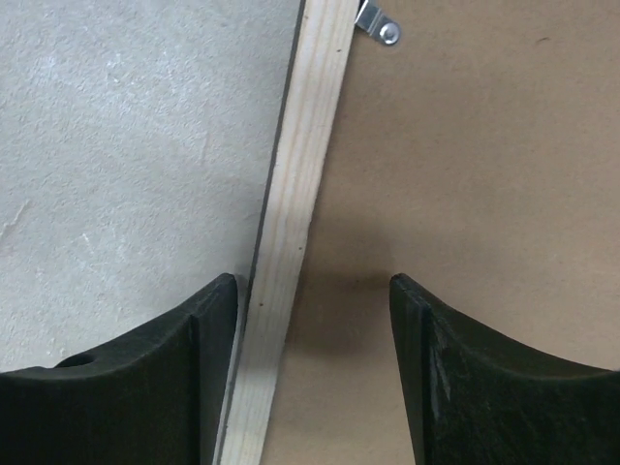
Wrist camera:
[INFO] viewer distance to the spot at (618, 249): 17.3 centimeters
[INFO] nearest pick (the spot at (563, 261), the spot at (153, 219)): the spot at (153, 219)
[INFO] the spot at (226, 438) camera distance: 16.9 centimeters
[INFO] the spot at (309, 80) distance to camera: 13.3 centimeters
[INFO] the spot at (11, 59)/the spot at (99, 288) closer to camera: the spot at (11, 59)
[INFO] distance between the spot at (226, 438) and the spot at (309, 80): 14.0 centimeters
[INFO] estimated 3D distance, the spot at (99, 288) to the spot at (563, 261): 18.2 centimeters
